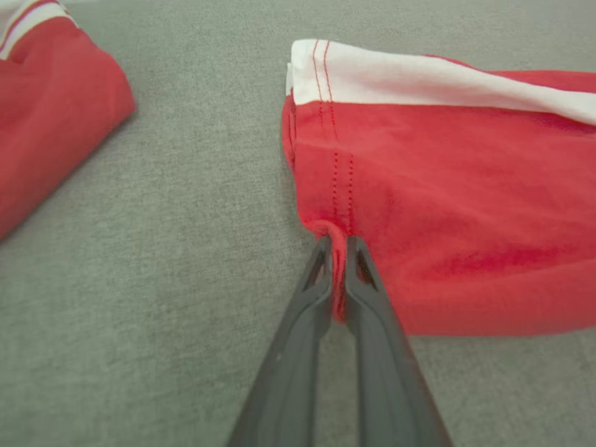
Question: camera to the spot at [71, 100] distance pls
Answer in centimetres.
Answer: 12.5

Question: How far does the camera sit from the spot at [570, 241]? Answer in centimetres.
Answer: 11.0

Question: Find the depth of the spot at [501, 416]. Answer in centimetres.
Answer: 9.4

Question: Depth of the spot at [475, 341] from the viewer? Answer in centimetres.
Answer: 10.3

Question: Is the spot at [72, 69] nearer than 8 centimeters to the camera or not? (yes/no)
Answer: No.

